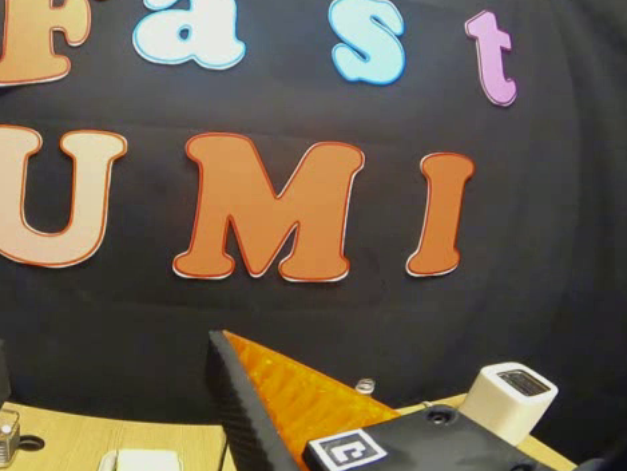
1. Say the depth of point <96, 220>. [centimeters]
The camera is 72.1 centimeters from point <96, 220>.
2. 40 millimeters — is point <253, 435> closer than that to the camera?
no
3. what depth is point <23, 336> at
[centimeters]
It's 73.2 centimeters away.
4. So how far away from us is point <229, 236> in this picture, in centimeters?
Roughly 81.1 centimeters from the viewpoint.
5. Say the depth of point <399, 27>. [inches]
About 34.2 inches.
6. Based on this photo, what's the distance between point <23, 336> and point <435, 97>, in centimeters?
Around 106.8 centimeters.
